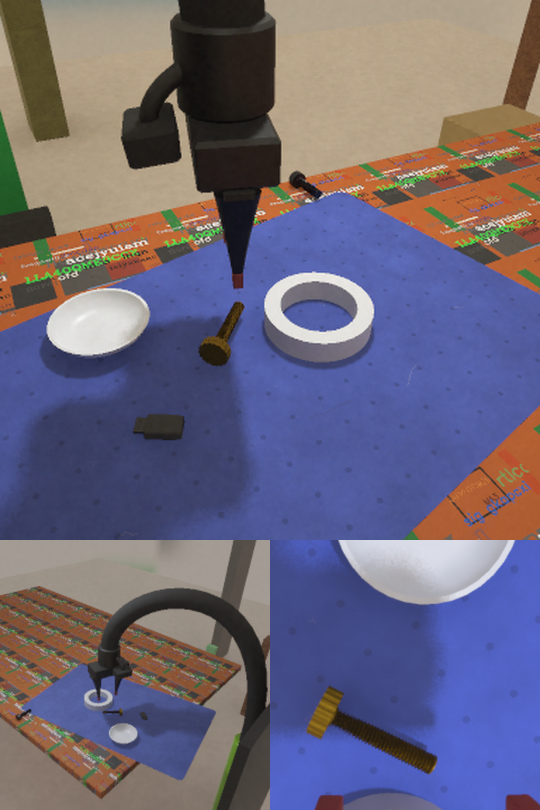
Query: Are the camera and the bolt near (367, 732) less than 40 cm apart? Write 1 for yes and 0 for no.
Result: 1
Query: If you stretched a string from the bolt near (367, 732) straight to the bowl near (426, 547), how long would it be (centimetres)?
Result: 10.7 cm.
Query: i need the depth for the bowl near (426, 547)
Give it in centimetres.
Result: 19.4 cm.
